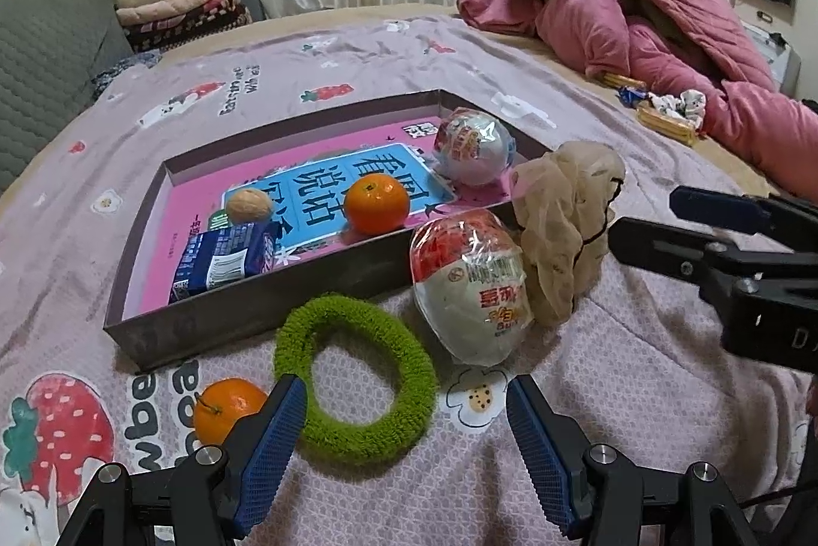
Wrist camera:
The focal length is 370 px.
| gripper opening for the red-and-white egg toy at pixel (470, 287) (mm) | 49 |
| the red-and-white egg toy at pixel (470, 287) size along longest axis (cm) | 7.0 |
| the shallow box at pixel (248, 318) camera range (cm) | 17.6 |
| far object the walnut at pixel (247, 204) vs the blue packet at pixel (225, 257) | walnut |
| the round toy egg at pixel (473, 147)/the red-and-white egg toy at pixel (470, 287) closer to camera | red-and-white egg toy |
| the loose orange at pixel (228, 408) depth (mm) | 135 |
